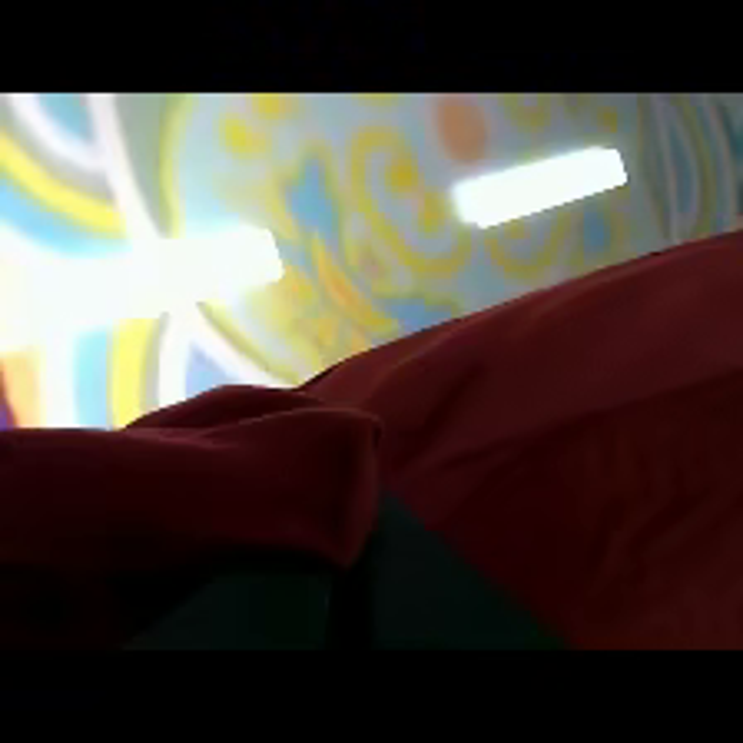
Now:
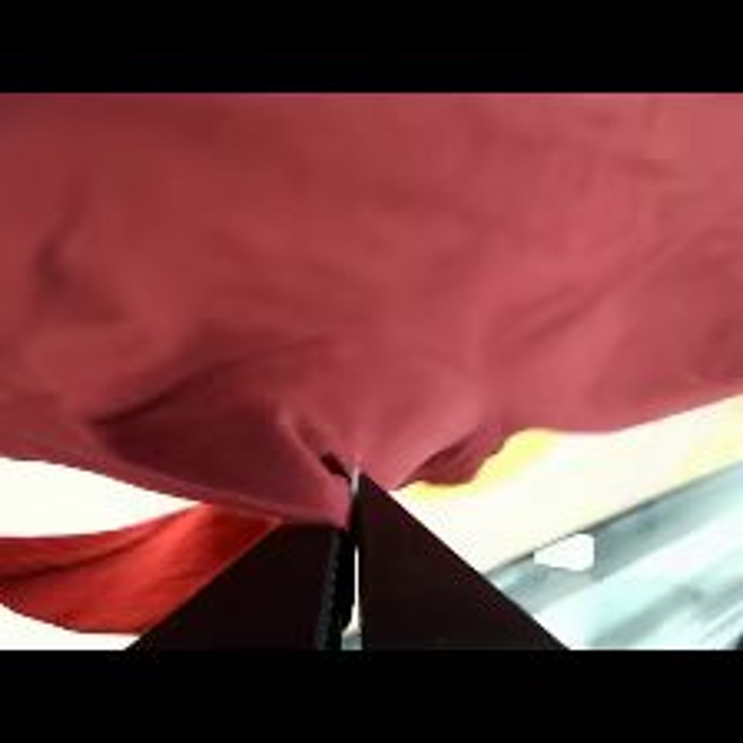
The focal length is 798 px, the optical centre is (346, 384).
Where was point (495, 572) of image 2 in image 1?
out of view
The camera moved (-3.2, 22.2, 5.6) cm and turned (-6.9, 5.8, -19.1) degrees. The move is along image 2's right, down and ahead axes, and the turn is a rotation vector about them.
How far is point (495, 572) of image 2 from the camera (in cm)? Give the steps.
Match in image 1: out of view, so can't triangulate
Depth ≈ 48.5 cm
